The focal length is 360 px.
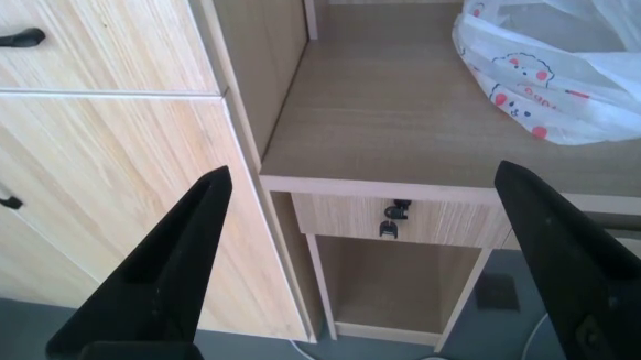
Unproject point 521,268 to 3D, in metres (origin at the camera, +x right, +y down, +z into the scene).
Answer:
(0.573, 0.252, 1.006)

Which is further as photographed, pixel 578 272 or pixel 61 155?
pixel 61 155

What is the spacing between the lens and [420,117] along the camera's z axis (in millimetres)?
474

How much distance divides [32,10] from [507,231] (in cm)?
55.5

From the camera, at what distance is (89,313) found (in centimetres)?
7.5

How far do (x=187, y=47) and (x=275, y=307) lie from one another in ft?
1.834

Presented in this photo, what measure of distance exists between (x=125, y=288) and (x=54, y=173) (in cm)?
50.7

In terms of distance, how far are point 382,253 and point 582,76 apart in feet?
2.146

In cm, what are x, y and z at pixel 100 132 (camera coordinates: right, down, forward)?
(-24.9, -5.3, 41.1)

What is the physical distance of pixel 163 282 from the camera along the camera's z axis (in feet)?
0.267

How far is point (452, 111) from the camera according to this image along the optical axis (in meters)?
0.476

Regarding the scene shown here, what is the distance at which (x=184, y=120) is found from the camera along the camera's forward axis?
38.2cm

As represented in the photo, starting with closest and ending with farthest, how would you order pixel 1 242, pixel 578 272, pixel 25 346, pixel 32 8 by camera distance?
pixel 578 272
pixel 32 8
pixel 1 242
pixel 25 346

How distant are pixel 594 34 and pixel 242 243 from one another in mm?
586

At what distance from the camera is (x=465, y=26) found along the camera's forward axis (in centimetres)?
44.8

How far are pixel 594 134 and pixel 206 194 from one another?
439 mm

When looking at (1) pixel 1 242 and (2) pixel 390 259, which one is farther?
(2) pixel 390 259

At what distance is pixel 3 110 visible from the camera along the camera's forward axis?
1.325 feet

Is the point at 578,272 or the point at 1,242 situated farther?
the point at 1,242

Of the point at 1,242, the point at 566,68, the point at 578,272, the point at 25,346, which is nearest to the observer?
the point at 578,272

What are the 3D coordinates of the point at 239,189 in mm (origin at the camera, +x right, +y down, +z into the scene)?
(-103, 13, 457)

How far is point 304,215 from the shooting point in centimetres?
49.7

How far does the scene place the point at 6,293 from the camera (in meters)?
0.909
